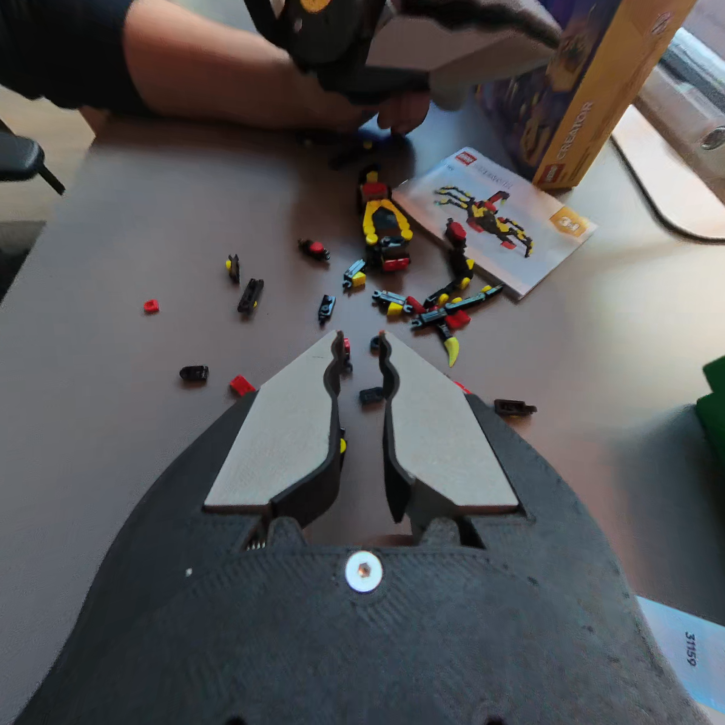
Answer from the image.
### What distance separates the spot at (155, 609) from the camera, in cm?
4.8 cm.

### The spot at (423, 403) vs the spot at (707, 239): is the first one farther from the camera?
Nope.

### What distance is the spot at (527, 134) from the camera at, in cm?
24.8 cm.

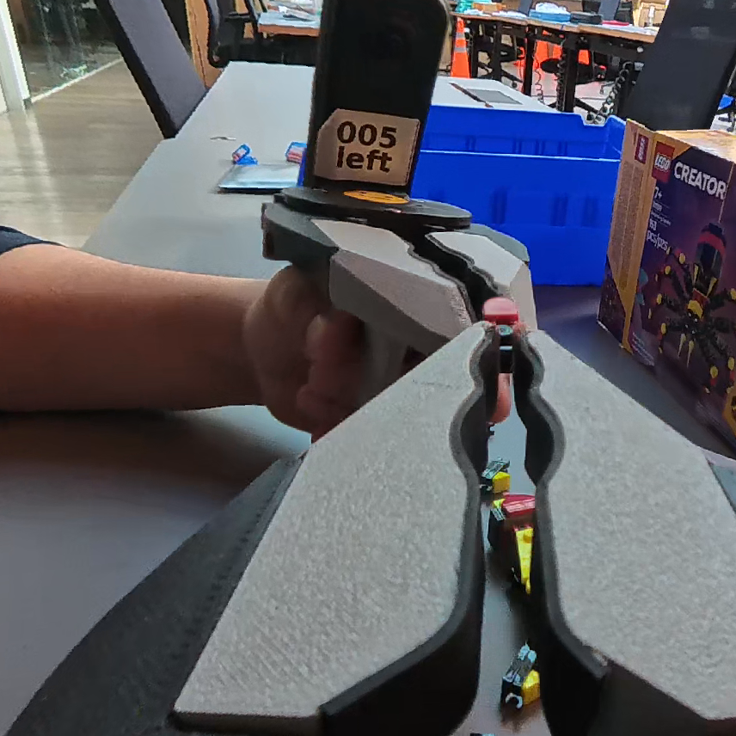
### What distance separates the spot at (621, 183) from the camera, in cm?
42.6 cm.

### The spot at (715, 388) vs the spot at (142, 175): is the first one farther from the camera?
Nope.

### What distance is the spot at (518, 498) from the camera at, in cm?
27.7 cm.

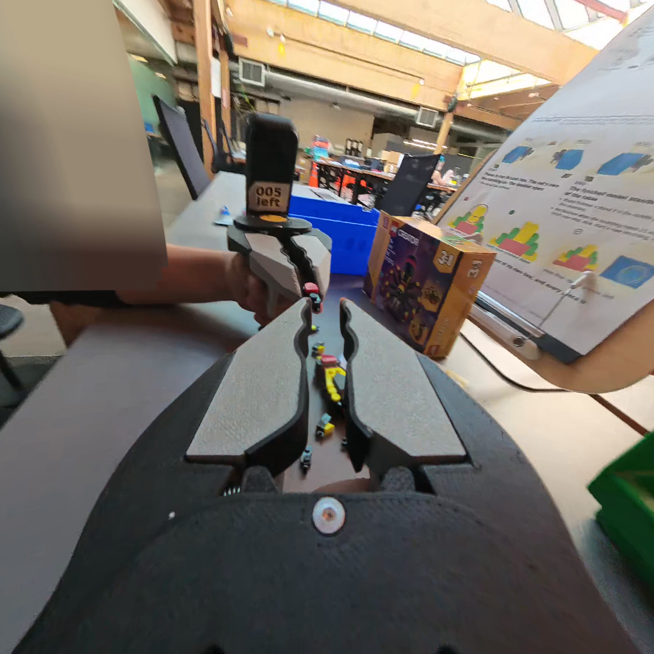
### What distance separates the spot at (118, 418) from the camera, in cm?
21.6 cm.

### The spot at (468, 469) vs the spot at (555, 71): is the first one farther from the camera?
Nope.

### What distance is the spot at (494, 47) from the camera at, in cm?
443.5 cm.

